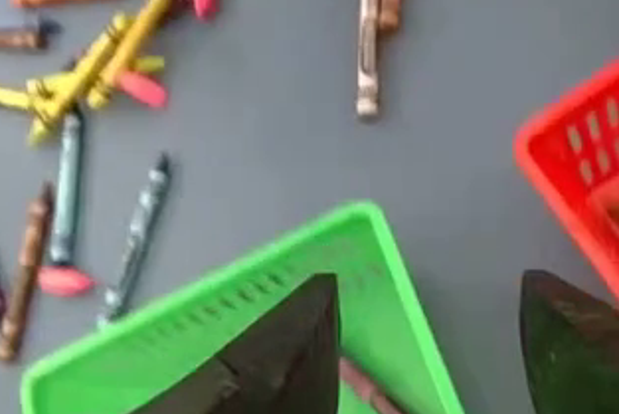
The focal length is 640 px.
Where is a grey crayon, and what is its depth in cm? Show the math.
Position in the image: (74, 123)
Endpoints: (59, 265), (77, 107)
Size in the image = sqrt((77 - 59)^2 + (265 - 107)^2) = 159 px
Physical size: about 8.5 cm
Depth = focal length * physical size / size in the image = 640 * 8.5 / 159 = 34.2 cm
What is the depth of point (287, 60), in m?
0.303
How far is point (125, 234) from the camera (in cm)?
31.0
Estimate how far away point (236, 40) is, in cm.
31.9
